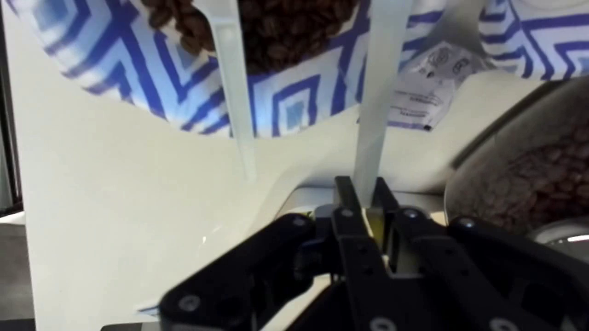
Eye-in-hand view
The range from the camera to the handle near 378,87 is 12.7 centimetres.
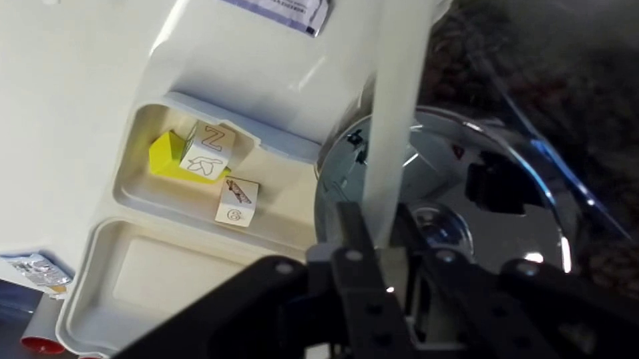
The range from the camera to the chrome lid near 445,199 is 21.2 centimetres.
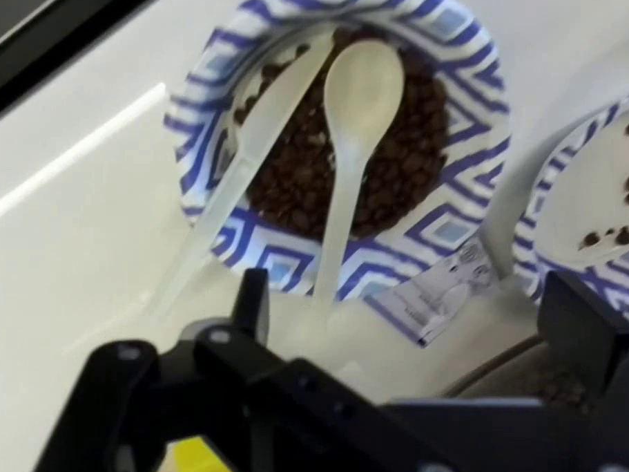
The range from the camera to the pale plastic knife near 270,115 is 21.9 centimetres.
